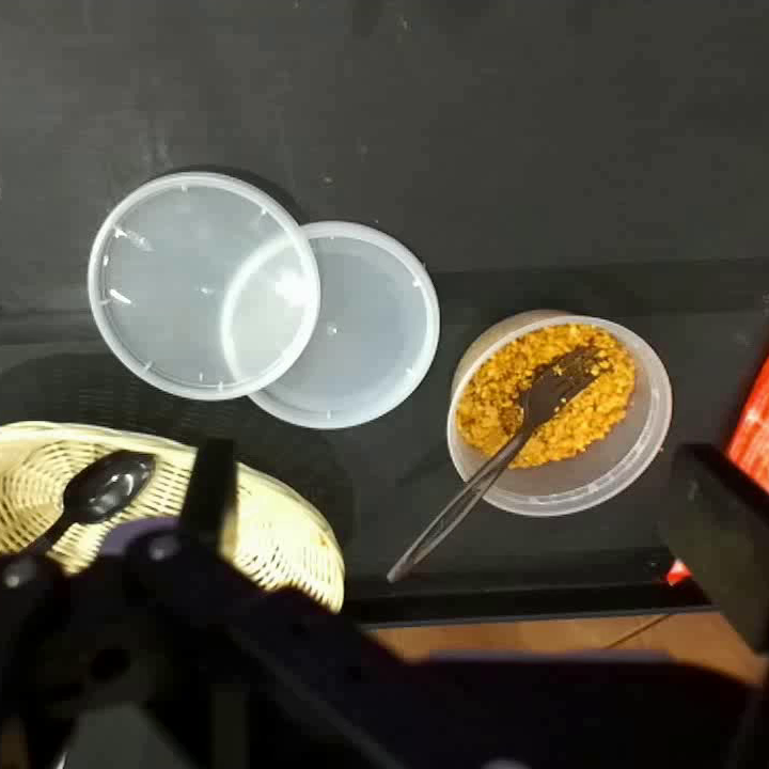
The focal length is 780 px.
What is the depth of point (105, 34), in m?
0.361
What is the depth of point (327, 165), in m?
0.391
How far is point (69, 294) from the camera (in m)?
0.417
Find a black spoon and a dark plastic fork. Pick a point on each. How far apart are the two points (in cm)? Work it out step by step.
Black spoon: at (108, 484), depth ~ 44.7 cm
Dark plastic fork: at (568, 375), depth ~ 43.6 cm
Difference in the image plane ~ 26.6 cm
Depth difference = 44.7 - 43.6 = 1.1 cm
Total distance = sqrt(difference in the image plane**2 + depth difference**2) = sqrt(26.6**2 + 1.1**2) = 26.6 cm
